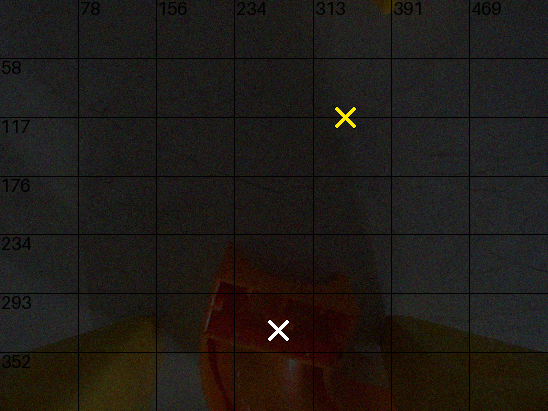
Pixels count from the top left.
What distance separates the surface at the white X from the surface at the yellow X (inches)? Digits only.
2.0

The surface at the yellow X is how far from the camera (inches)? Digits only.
3.1

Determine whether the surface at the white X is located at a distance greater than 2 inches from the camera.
Yes

